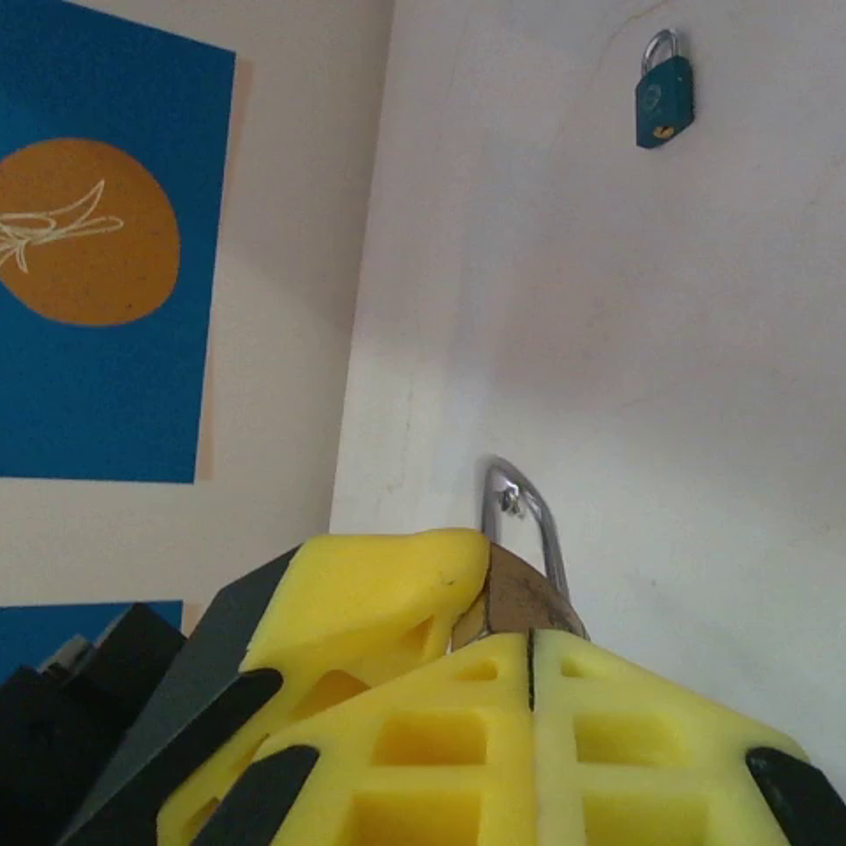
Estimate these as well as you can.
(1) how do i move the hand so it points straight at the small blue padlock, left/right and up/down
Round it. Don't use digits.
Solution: Right five centimetres; up seven centimetres
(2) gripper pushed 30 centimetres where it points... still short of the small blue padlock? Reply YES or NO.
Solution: NO
